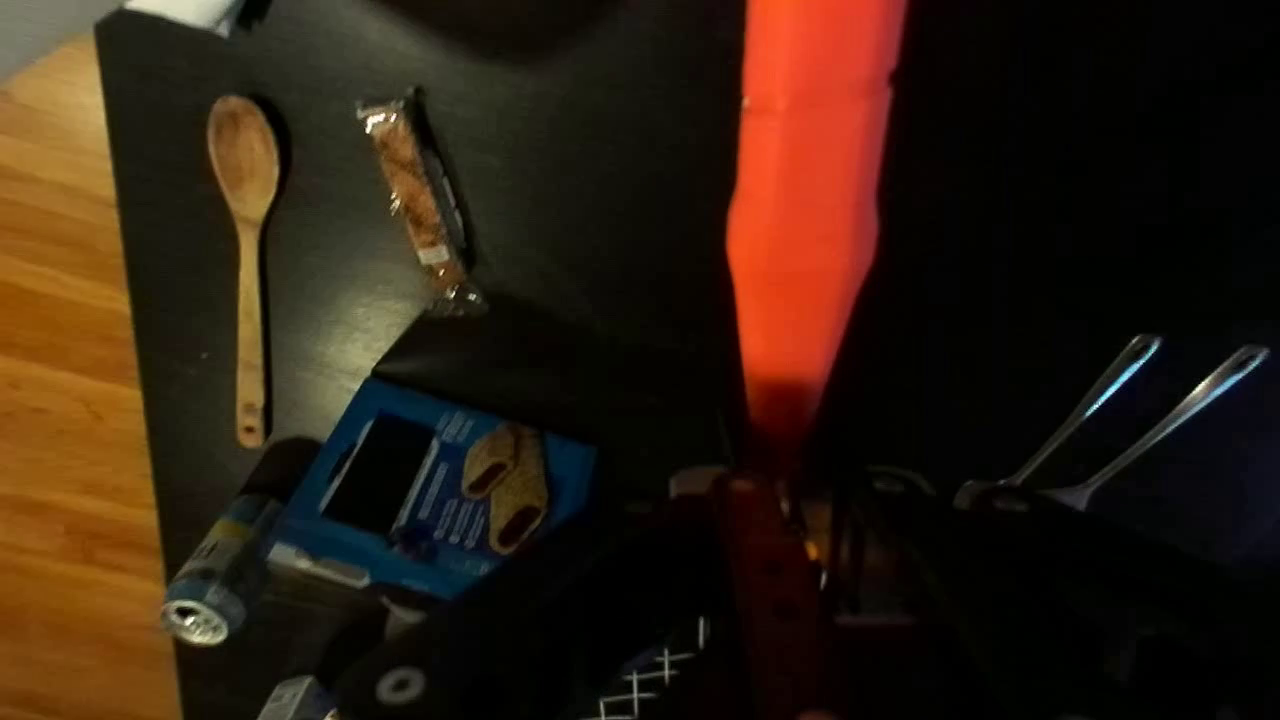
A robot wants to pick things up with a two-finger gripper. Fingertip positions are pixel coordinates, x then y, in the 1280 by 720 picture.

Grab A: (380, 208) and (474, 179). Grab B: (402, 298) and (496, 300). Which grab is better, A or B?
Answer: A

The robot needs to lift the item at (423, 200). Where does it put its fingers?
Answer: [[398, 250], [473, 174]]

